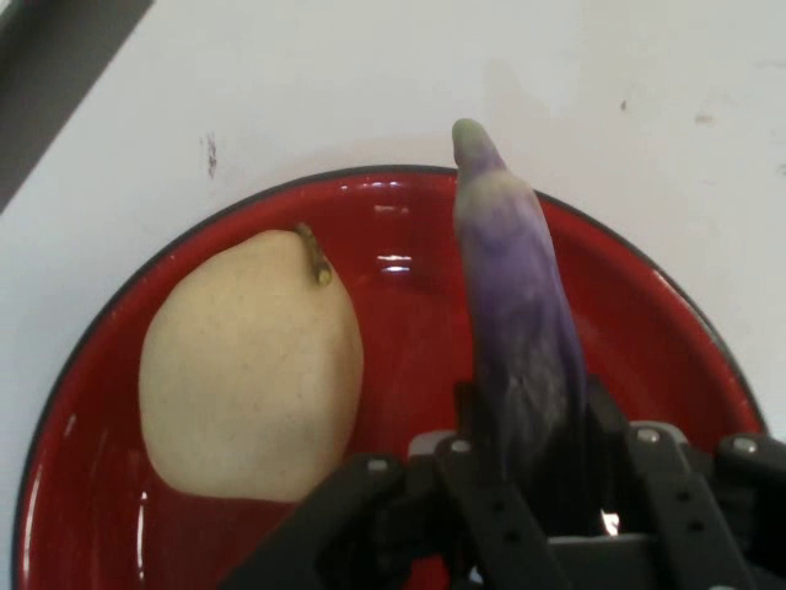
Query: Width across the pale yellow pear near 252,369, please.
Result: 6.8 cm.
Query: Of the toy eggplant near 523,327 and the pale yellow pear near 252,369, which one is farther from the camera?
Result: The pale yellow pear.
